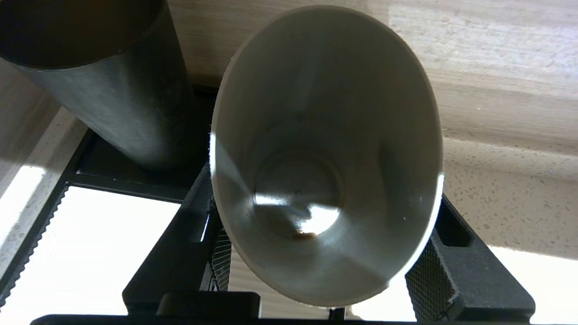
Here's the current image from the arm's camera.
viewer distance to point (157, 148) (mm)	188
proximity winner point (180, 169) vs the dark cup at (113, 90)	dark cup at (113, 90)
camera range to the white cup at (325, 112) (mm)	112
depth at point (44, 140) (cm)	25.3
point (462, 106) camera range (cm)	23.1
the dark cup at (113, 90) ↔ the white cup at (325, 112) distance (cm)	9.9
